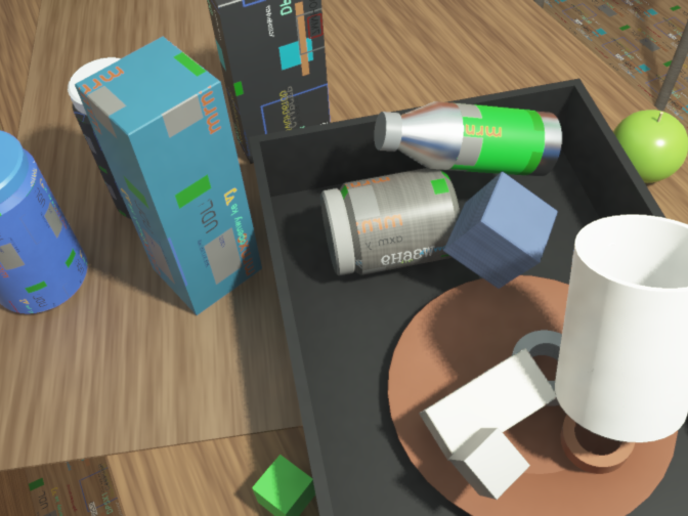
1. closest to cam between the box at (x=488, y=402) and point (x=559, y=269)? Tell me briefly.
The box at (x=488, y=402).
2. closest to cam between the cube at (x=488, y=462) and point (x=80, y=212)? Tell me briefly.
The cube at (x=488, y=462).
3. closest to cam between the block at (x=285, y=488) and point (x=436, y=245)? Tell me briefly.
The block at (x=285, y=488).
